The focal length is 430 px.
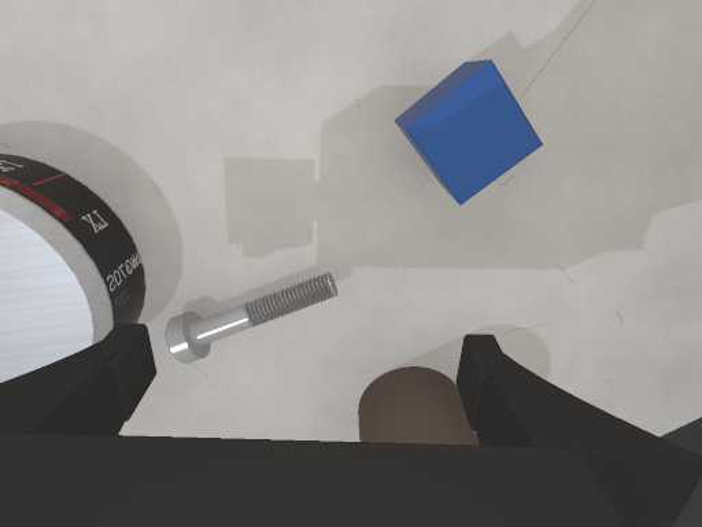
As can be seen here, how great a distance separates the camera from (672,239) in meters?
0.17

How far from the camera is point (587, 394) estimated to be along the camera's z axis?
7.79 inches

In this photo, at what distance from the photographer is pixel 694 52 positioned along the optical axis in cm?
14.2

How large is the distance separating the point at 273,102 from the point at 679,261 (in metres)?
0.17

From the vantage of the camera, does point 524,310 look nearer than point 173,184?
No

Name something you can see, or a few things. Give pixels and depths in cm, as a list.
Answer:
- cube (469, 129): 12.2 cm
- can (59, 266): 12.8 cm
- bolt (196, 334): 16.3 cm

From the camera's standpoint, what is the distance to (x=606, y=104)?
148mm

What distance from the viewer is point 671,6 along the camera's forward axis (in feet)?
0.45

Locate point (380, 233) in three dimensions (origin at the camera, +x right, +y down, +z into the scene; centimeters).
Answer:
(1.1, -1.1, 16.4)

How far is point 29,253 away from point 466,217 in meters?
0.14

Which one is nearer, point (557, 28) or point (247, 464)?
point (247, 464)

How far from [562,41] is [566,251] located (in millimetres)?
75

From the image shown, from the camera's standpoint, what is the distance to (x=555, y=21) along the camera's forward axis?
137 mm

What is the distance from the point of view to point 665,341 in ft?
0.61

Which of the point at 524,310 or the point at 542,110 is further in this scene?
the point at 524,310

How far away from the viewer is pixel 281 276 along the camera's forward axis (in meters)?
0.17

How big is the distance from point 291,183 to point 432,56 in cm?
6.3

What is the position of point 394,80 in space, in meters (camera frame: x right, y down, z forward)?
(0.014, -0.060, 0.143)
